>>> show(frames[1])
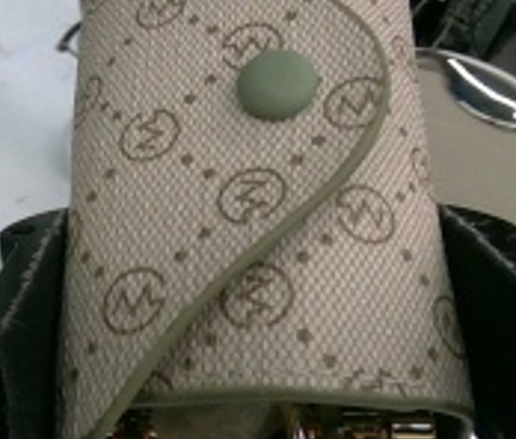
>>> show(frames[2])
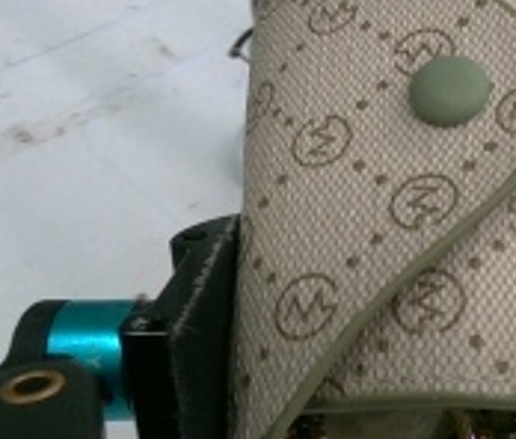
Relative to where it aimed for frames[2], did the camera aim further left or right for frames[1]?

right

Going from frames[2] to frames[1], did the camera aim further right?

yes

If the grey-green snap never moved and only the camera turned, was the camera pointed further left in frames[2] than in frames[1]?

yes

